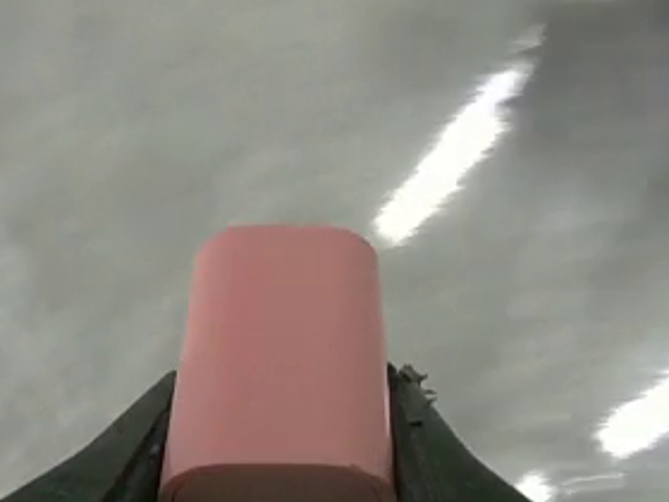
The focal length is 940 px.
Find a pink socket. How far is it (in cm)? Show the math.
Location: (280, 450)
Edge pixels: (168, 439), (390, 439)
Span in pixels = 390 − 168 = 222 px
Real span ≈ 2.7 cm
Distance from the camera = focal length × real span / span in pixels = 940 × 2.7 / 222 = 11.4 cm
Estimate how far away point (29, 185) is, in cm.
25.5
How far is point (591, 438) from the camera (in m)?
0.194
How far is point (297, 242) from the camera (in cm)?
13.8
